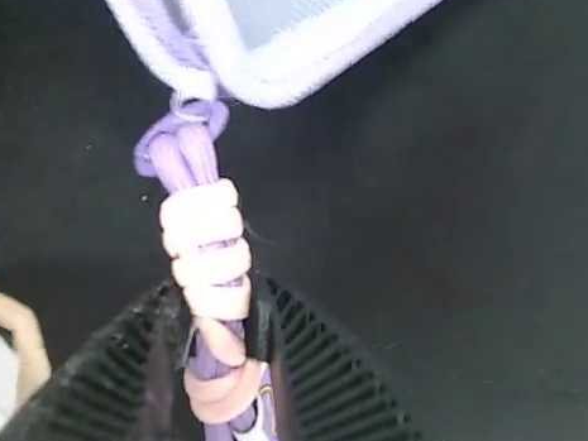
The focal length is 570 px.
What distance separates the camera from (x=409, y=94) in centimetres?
24.2

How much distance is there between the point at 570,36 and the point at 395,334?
155 millimetres

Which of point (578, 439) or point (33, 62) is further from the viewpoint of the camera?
point (578, 439)

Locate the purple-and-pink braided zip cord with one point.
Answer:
(199, 221)

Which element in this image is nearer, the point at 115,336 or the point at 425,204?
the point at 115,336

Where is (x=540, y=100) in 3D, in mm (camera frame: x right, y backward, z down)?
(111, -262, -54)

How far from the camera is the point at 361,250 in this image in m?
0.253

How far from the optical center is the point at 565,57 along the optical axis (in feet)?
0.852

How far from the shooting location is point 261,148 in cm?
22.8

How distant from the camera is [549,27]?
25.4 cm

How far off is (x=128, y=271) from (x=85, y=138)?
5.4 cm

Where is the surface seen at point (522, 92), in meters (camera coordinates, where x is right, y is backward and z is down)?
(0.102, -0.258, -0.057)

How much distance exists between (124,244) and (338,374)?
141 mm

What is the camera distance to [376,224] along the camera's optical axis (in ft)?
0.826

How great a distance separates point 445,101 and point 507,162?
44mm

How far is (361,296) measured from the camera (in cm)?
25.8

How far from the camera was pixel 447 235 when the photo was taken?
10.42 inches

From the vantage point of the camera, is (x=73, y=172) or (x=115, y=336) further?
(x=73, y=172)
